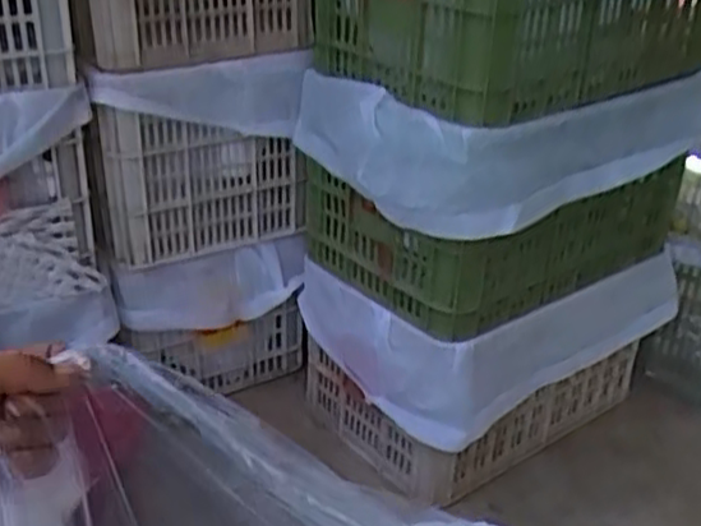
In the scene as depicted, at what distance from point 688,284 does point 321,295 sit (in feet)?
2.062

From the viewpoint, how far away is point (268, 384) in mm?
1652

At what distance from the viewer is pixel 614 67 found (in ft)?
3.802

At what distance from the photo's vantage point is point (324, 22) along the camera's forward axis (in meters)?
1.345

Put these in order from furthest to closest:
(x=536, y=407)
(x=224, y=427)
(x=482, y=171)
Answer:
(x=536, y=407) → (x=482, y=171) → (x=224, y=427)

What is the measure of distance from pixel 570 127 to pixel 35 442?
828 millimetres

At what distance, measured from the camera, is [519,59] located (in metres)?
1.047

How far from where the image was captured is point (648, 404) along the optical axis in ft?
5.097

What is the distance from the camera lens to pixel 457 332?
1.204 meters

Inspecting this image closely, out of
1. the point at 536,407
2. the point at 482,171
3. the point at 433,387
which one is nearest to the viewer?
the point at 482,171

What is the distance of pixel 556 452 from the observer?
1460 millimetres

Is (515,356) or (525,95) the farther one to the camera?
(515,356)

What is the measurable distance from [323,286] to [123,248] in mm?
350

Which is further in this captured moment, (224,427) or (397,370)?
(397,370)

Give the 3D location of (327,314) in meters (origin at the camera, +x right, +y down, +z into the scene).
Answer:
(-0.041, 0.091, 1.472)

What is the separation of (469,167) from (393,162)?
108mm

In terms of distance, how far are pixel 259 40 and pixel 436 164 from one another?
463mm

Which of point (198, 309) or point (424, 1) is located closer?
point (424, 1)

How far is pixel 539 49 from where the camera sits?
106.4cm

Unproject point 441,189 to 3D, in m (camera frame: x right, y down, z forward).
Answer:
(0.116, -0.094, 1.077)

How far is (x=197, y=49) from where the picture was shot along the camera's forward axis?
1.305 metres

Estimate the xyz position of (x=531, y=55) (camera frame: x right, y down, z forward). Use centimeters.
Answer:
(22.7, -26.0, 106.1)

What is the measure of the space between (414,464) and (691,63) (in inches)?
29.44
